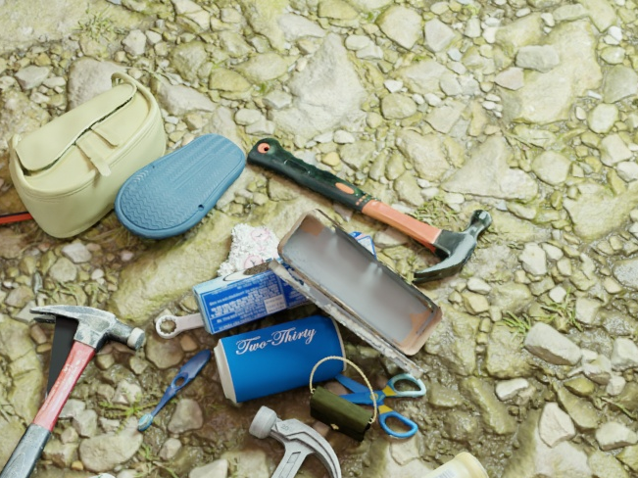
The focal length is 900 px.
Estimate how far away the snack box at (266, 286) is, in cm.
110.6
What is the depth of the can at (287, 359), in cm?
107.2
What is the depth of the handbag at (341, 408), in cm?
99.8
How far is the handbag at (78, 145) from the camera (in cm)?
119.9
